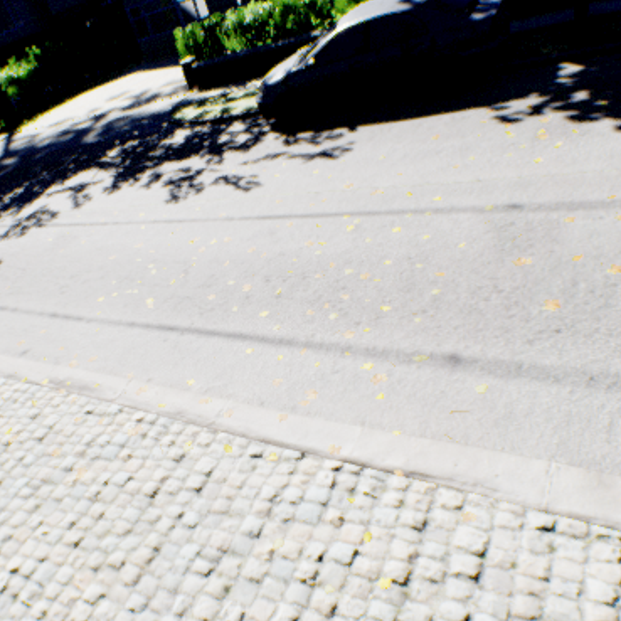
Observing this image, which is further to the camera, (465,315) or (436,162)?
(436,162)

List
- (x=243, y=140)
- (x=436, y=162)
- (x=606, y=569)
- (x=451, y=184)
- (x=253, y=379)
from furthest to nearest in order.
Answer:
1. (x=243, y=140)
2. (x=436, y=162)
3. (x=451, y=184)
4. (x=253, y=379)
5. (x=606, y=569)

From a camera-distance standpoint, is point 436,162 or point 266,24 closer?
point 436,162

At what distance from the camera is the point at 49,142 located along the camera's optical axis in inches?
708

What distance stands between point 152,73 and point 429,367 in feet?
78.4

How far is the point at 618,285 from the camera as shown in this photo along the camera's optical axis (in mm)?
5175

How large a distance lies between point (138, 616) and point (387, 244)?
480 cm

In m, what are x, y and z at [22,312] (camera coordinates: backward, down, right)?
(-7.82, 0.03, -4.47)

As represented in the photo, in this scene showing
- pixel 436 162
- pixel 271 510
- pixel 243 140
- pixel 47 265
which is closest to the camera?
pixel 271 510

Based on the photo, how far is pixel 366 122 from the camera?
1062 centimetres

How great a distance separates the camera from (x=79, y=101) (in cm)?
2398

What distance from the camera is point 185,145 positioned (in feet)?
42.3

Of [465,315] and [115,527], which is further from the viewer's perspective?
[465,315]

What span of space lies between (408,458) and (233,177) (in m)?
7.35

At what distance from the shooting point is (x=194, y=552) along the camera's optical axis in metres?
3.77

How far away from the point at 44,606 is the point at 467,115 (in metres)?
9.10

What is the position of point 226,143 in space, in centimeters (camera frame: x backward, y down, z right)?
(-1206, -370, -193)

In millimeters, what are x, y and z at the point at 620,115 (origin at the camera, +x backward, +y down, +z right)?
(-7952, -2572, 4041)

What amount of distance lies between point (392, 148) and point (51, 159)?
38.4ft

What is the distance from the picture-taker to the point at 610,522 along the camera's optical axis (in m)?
3.44

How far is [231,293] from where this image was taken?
6689 mm

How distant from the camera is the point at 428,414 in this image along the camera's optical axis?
14.5 ft

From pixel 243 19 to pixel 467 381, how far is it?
48.8 ft
